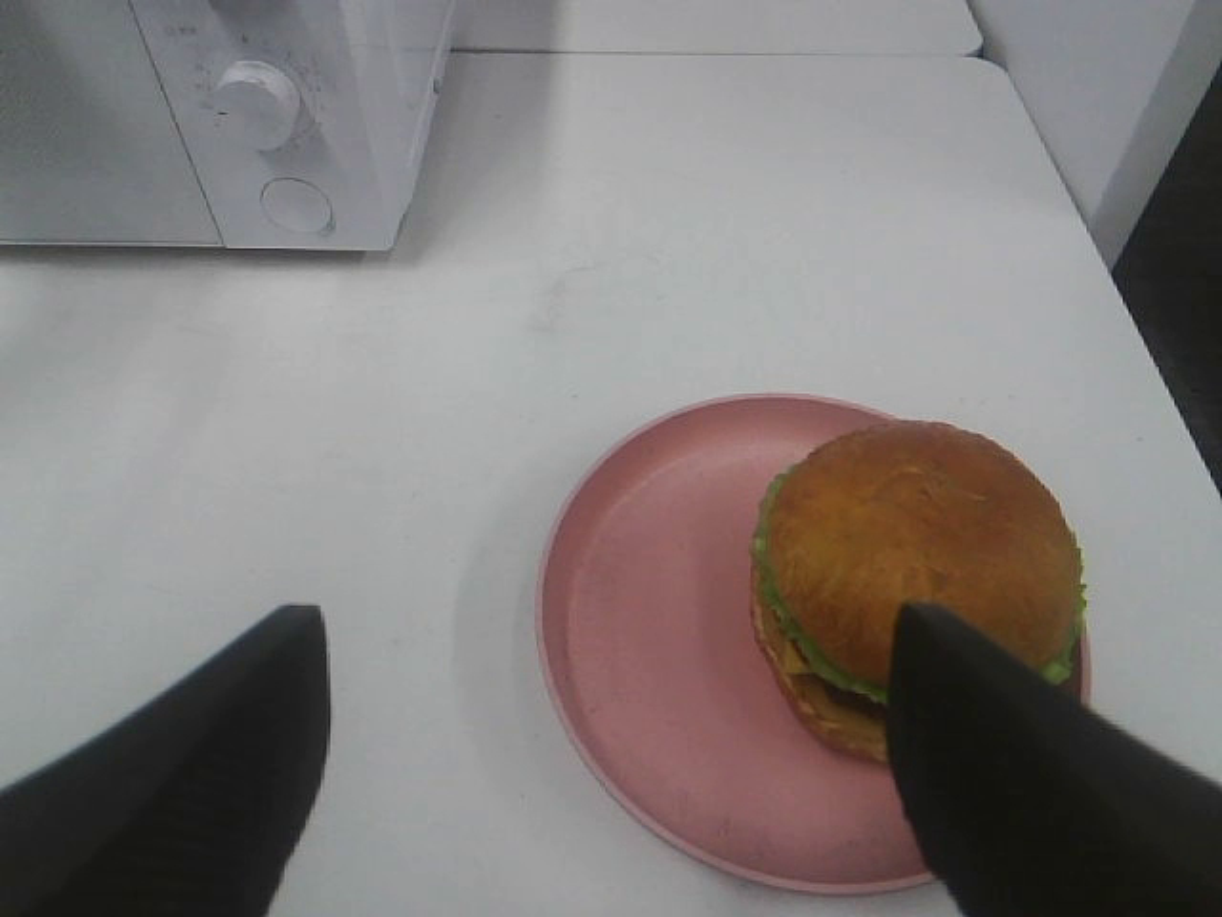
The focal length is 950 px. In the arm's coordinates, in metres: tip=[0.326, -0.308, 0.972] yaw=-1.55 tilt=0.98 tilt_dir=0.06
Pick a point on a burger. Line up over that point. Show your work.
Burger: pixel (917, 545)
Going straight down, the gripper lands: below the picture
Gap right in the picture ≈ 0.092 m
Gap up in the picture ≈ 0.098 m
Picture right, in the arm's axes = (cos(yaw), sin(yaw)) = (cos(-1.55), sin(-1.55)) = (0.021, -1.000)
Picture up, in the arm's axes = (-sin(yaw), cos(yaw)) = (1.000, 0.021)
Move = gap right × picture right + gap up × picture up = 0.092 × (0.021, -1.000) + 0.098 × (1.000, 0.021) = (0.100, -0.090) m
New position = tip + move = (0.326, -0.308) + (0.100, -0.090) = (0.426, -0.398) m
Distance to move = √(0.100² + (-0.090)²) = 0.135 m
Already lined up (within 0.02 m)? 0.135 ≥ 0.02, so no
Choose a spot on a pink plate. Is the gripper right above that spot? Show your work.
Pink plate: pixel (650, 652)
Going straight down, the gripper lands: below the picture
Gap right in the picture ≈ 0.008 m
Gap up in the picture ≈ 0.099 m
Picture right, in the arm's axes = (cos(yaw), sin(yaw)) = (cos(-1.55), sin(-1.55)) = (0.021, -1.000)
Picture up, in the arm's axes = (-sin(yaw), cos(yaw)) = (1.000, 0.021)
Move = gap right × picture right + gap up × picture up = 0.008 × (0.021, -1.000) + 0.099 × (1.000, 0.021) = (0.099, -0.006) m
New position = tip + move = (0.326, -0.308) + (0.099, -0.006) = (0.425, -0.314) m
Distance to move = √(0.099² + (-0.006)²) = 0.099 m
Lined up (within 0.02 m)? 0.099 ≥ 0.02, so no
